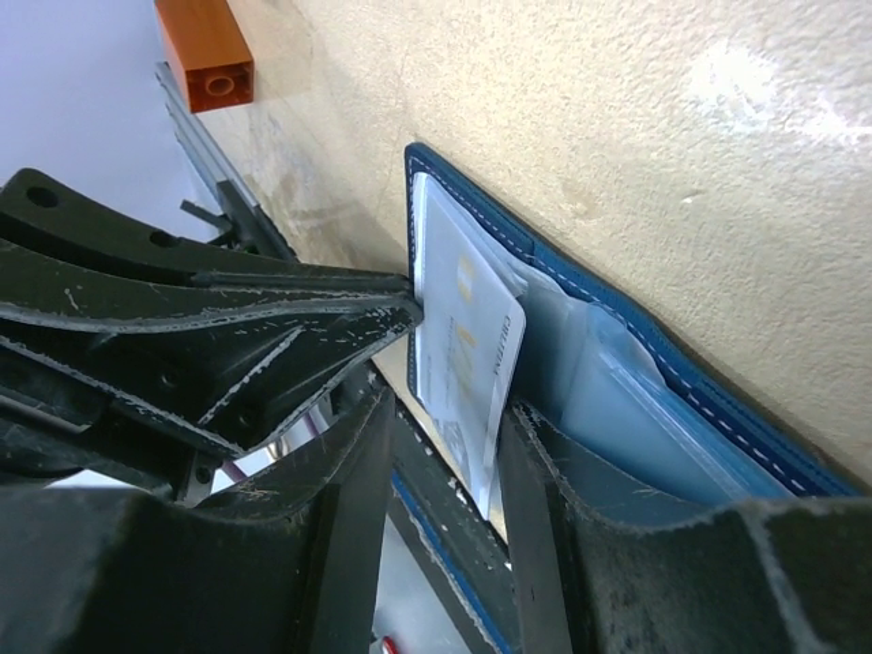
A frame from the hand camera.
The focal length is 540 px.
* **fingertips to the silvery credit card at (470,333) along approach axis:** 0.9 centimetres
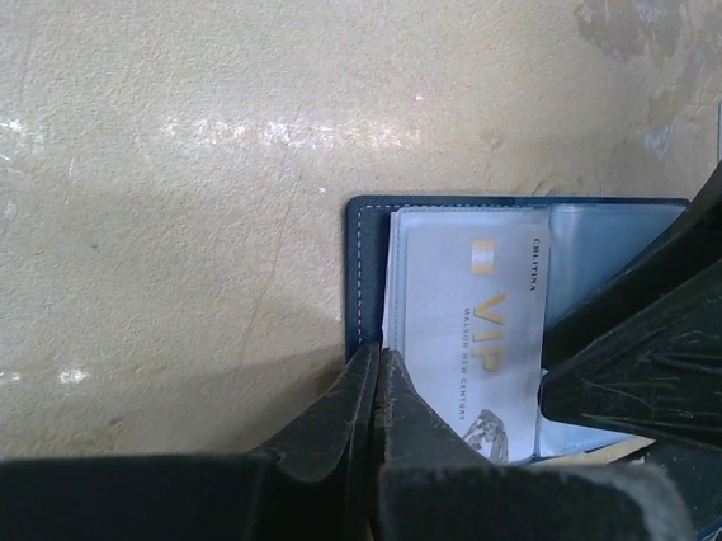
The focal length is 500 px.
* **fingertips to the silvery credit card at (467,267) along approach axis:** 2.7 centimetres
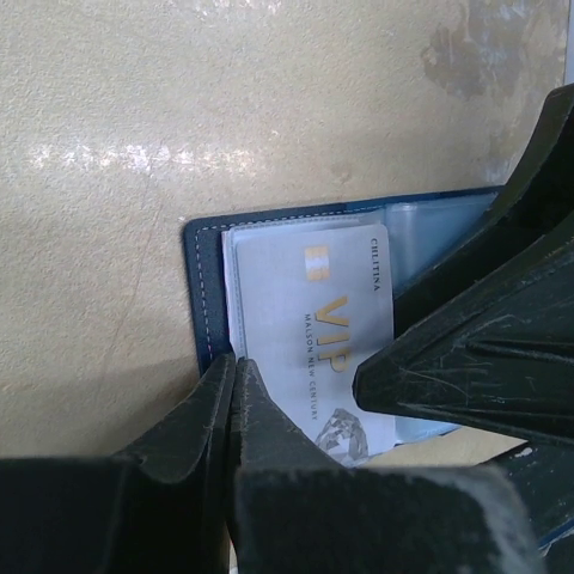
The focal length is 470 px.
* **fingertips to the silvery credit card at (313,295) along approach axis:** 2.1 centimetres
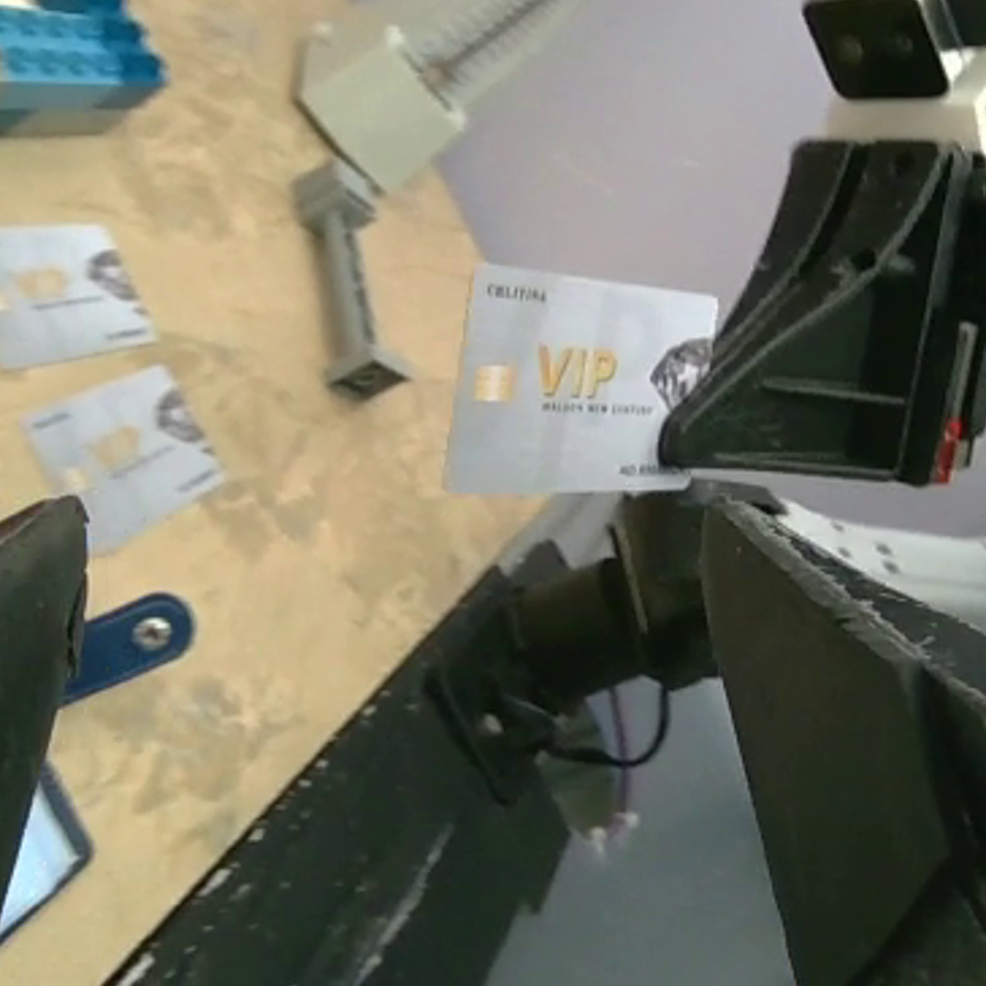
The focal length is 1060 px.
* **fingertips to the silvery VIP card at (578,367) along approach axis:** 8.9 centimetres
